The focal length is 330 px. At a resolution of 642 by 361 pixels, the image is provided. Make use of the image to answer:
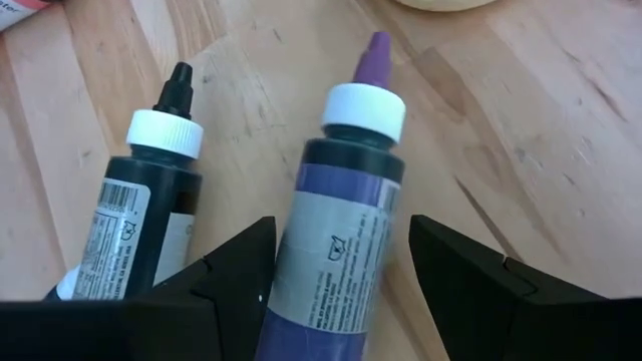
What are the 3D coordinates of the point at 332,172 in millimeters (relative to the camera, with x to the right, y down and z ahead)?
(4, -2, 95)

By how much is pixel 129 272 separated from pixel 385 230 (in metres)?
0.087

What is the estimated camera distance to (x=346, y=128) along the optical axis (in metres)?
0.099

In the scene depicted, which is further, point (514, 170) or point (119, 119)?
point (119, 119)

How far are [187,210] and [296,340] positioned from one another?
2.61 inches

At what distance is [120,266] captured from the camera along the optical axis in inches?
4.36

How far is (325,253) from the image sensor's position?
92 millimetres

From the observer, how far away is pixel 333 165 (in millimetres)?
96

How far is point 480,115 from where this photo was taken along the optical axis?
119 millimetres

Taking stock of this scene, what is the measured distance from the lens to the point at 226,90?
0.495 feet

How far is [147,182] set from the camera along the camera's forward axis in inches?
4.57

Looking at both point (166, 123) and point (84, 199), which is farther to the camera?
point (84, 199)

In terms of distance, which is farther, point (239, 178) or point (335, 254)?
point (239, 178)

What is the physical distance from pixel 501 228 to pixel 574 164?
0.104 ft

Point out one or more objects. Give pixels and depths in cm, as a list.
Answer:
- purple bottle [336,236]: 9.2 cm

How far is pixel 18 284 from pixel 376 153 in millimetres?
193

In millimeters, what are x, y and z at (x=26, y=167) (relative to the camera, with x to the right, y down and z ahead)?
(-160, -6, 178)

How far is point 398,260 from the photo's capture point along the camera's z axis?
11.8 cm
